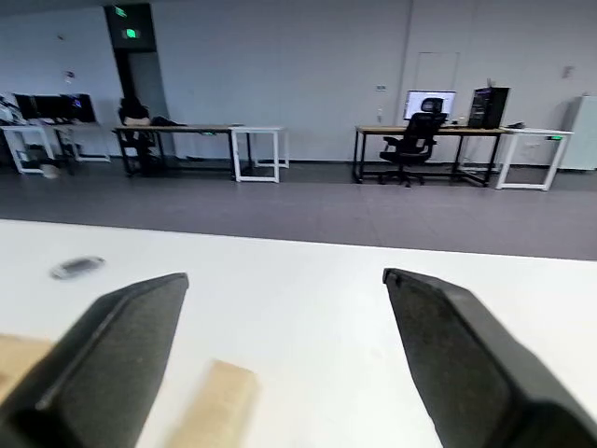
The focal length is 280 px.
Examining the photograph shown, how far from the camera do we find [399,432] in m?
0.178

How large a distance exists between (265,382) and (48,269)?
31.6 cm

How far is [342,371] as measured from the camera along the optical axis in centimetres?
22.0

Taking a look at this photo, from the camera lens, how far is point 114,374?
0.061m

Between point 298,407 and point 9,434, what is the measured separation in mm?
179

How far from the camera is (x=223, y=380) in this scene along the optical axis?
0.183 meters

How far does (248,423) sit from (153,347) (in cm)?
13.3

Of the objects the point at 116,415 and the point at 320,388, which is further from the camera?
the point at 320,388

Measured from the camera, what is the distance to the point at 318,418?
18.9cm

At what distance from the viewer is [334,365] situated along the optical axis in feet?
0.740

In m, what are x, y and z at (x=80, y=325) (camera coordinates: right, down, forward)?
(-0.046, 0.017, 0.061)

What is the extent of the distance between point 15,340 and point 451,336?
0.989ft

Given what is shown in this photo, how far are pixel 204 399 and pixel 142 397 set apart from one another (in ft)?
0.386

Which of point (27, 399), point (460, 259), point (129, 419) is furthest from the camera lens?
point (460, 259)

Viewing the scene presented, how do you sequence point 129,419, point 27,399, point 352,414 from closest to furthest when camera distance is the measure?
point 27,399, point 129,419, point 352,414

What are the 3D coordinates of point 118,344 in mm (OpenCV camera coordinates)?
(-39, 22, 62)

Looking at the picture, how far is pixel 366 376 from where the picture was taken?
216 millimetres

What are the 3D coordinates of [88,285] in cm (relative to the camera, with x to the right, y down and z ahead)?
(-23.1, 4.6, 31.6)

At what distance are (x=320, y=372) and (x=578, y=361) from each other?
21.2cm

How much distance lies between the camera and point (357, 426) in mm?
184

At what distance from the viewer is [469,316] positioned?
0.206ft

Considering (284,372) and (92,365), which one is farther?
(284,372)
